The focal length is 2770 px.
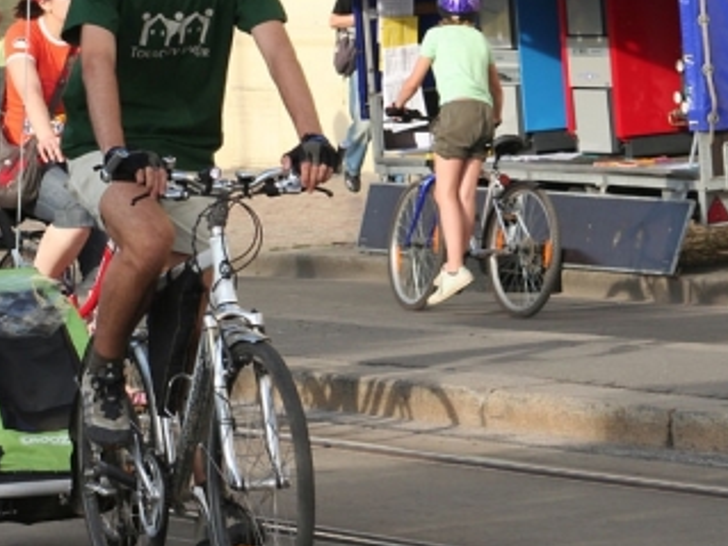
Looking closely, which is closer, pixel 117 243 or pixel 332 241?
pixel 117 243

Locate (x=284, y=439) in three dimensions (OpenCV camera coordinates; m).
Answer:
(-0.19, 0.39, 6.44)

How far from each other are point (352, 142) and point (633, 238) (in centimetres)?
554

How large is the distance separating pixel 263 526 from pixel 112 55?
4.05 ft

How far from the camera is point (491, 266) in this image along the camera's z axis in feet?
47.6

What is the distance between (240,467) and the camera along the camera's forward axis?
6.57 metres

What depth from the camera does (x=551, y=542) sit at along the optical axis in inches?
309

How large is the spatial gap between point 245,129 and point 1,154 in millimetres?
14265

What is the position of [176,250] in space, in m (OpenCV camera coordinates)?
(-0.48, -0.06, 7.16)

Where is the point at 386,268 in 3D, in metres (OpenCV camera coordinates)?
(0.14, -0.03, 16.75)

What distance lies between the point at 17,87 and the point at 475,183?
4.03 metres

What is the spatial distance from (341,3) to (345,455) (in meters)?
10.9

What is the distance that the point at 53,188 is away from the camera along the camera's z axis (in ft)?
36.4

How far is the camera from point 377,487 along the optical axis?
8992 mm

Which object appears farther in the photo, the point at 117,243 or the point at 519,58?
the point at 519,58

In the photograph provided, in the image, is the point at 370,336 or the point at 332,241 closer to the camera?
the point at 370,336

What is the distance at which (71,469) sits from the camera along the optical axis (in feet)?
24.2

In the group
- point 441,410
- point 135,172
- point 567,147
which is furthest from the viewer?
point 567,147

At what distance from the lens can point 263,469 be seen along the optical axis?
6.51 m

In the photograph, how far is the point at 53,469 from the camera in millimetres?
7448

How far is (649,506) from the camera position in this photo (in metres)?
8.44

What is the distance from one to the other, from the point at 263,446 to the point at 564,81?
37.7ft

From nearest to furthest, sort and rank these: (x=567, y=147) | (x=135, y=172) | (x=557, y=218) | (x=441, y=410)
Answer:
(x=135, y=172), (x=441, y=410), (x=557, y=218), (x=567, y=147)
